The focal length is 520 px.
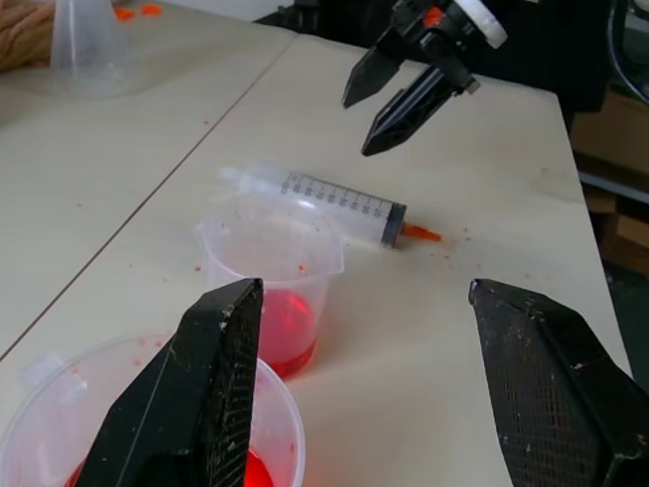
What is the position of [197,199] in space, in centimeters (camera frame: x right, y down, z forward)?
(-10.6, -3.6, 43.1)

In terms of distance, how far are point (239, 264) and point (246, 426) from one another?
236mm

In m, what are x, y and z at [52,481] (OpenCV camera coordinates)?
(-0.102, 0.089, 0.189)

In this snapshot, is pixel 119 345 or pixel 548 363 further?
pixel 119 345

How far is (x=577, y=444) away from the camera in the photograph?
63mm

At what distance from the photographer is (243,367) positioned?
8.1cm

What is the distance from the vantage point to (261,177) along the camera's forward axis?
0.45m

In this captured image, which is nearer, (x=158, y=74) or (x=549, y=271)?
(x=549, y=271)

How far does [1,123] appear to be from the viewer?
18.48 inches

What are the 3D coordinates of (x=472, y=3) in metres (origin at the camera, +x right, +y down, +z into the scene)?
(0.091, -0.149, 0.324)

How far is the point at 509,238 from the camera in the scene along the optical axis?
1.516ft

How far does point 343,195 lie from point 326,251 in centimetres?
11.9

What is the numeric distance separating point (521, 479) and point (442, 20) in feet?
1.01

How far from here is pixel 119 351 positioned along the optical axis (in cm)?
19.8

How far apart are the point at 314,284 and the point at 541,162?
0.41 meters

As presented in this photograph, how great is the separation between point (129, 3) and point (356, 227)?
573 millimetres

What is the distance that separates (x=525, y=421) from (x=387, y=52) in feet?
1.10

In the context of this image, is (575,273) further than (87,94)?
No

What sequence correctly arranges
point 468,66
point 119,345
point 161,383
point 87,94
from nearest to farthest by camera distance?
1. point 161,383
2. point 119,345
3. point 468,66
4. point 87,94

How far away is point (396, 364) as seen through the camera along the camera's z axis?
1.082ft

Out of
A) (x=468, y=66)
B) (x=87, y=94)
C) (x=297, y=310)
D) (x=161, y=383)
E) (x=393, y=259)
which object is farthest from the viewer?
(x=87, y=94)

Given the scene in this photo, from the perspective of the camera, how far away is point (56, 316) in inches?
12.47

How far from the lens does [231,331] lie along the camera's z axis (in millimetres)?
76
